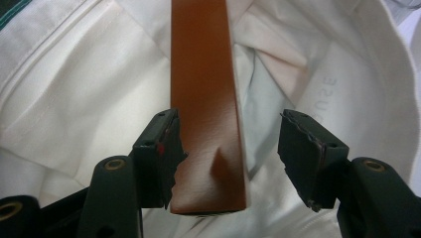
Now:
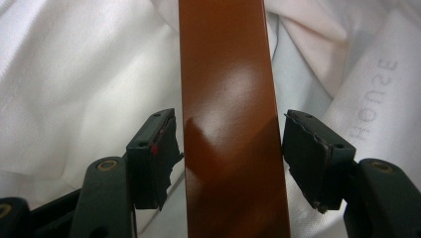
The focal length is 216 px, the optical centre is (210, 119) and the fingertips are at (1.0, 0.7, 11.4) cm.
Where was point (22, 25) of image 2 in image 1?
[60, 58]
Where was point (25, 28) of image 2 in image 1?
[62, 60]
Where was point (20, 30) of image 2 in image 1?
[58, 61]
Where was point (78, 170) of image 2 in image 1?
[89, 171]
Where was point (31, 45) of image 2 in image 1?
[65, 70]
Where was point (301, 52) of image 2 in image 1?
[272, 76]
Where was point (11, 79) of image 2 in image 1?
[50, 93]
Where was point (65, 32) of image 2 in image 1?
[89, 62]
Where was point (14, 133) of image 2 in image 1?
[46, 133]
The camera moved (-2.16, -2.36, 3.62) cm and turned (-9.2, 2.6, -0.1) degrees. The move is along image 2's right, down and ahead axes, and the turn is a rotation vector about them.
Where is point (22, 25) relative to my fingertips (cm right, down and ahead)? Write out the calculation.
Same point in image 1: (60, 58)
Lens distortion: small
Corrected for the turn = (60, 58) rotated by (9.2, -2.6, 0.1) degrees = (35, 15)
Shift in x = 35 - 22 = 13 px
Pixels from centre = 35 - 210 = -175 px
Depth = (focal length * move right - pixels from centre * move ahead) / shift = (216 * (-2.16) - (-175) * 3.62) / 13 = (-466.56 - (-633.5)) / 13 = 166.94 / 13 = 12.8 cm
Right of the camera = (x - centre x) * depth / focal length = (22 - 210) * 12.8 / 216 = -11.1 cm
Down from the camera = (y - centre y) * depth / focal length = (25 - 119) * 12.8 / 216 = -5.6 cm
From the fingertips = (right, down, depth) - fingertips = (-11.1, -5.6, 12.8) - (1.0, 0.7, 11.4) = (-12.1, -6.3, 1.4) cm
Between the fingers? no
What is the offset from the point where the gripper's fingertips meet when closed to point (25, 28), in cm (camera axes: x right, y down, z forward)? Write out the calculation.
Same point in image 1: (62, 60)
Lens distortion: small
Corrected for the turn = (62, 60) rotated by (9.2, -2.6, 0.1) degrees = (37, 18)
Shift in x = 37 - 25 = 12 px
Pixels from centre = 37 - 210 = -173 px
Depth = (focal length * move right - pixels from centre * move ahead) / shift = (216 * (-2.16) - (-173) * 3.62) / 12 = (-466.56 - (-626.26)) / 12 = 159.7 / 12 = 13.3 cm
Right of the camera = (x - centre x) * depth / focal length = (25 - 210) * 13.3 / 216 = -11.4 cm
Down from the camera = (y - centre y) * depth / focal length = (28 - 119) * 13.3 / 216 = -5.6 cm
From the fingertips = (right, down, depth) - fingertips = (-11.4, -5.6, 13.3) - (1.0, 0.7, 11.4) = (-12.4, -6.3, 1.9) cm
Between the fingers? no
